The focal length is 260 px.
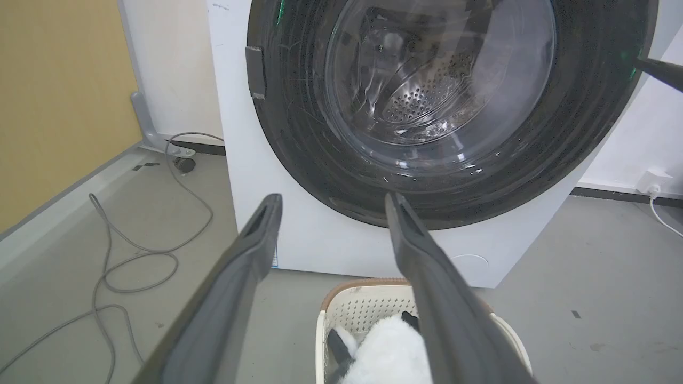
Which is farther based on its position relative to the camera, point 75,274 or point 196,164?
point 196,164

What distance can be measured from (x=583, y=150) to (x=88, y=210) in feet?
3.730

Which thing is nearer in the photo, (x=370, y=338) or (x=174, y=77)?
(x=370, y=338)

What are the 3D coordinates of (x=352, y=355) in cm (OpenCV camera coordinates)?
(2.4, 28.3, 43.6)

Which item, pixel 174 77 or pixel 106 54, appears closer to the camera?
pixel 106 54

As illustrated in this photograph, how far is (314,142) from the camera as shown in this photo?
0.390m

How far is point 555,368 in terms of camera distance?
50.5 cm

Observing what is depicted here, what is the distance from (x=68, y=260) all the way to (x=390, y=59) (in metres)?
0.836

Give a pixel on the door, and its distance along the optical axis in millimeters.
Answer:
(449, 101), 411 millimeters

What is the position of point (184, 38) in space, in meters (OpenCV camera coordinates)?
(-0.477, -0.463, 0.794)

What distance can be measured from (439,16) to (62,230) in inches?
38.77

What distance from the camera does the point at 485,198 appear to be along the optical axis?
1.380 feet

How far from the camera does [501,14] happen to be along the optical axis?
12.78 inches

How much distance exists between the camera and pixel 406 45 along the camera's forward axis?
36.5 centimetres

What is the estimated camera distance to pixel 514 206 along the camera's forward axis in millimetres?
421

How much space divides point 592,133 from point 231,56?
49.4 centimetres

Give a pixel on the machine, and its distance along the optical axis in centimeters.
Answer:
(299, 250), 56.3 centimeters

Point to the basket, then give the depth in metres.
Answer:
(355, 307), 0.488 metres

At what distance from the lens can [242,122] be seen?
39.6 centimetres

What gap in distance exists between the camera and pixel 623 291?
0.672m
